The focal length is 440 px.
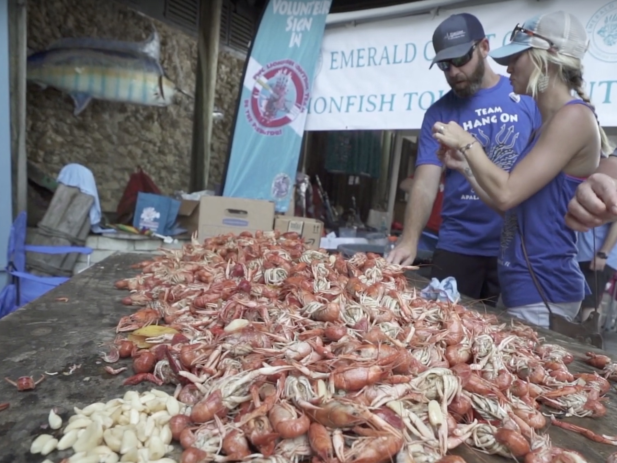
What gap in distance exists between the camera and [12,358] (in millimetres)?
1574

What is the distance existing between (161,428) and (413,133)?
7.07 metres

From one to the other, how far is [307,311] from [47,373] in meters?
0.87

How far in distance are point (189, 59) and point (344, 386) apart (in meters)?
7.80

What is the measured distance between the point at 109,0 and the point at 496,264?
6.50m

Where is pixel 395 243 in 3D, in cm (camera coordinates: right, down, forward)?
(92, 12, 462)

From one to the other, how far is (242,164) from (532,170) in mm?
3865

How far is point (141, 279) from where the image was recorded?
8.65ft

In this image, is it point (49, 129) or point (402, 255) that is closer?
point (402, 255)

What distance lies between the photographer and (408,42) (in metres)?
4.41

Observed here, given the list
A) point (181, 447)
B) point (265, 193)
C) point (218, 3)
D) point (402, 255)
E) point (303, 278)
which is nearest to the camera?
point (181, 447)

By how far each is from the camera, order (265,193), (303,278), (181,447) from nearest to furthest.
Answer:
(181,447), (303,278), (265,193)

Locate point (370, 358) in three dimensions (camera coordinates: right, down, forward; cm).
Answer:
(18, 37, 127)

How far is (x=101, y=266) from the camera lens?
10.7 feet

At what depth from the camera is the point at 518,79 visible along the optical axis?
227 cm

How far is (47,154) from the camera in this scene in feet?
20.3

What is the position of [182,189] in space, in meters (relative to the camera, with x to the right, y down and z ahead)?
(-2.32, -0.78, 8.27)

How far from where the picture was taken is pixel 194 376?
132 cm

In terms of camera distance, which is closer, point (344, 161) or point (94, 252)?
point (94, 252)

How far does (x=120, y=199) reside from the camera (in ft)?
23.7

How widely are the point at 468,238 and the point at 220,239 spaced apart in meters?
1.79

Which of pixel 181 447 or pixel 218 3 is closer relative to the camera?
pixel 181 447

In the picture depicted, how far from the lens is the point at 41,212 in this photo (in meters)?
5.87
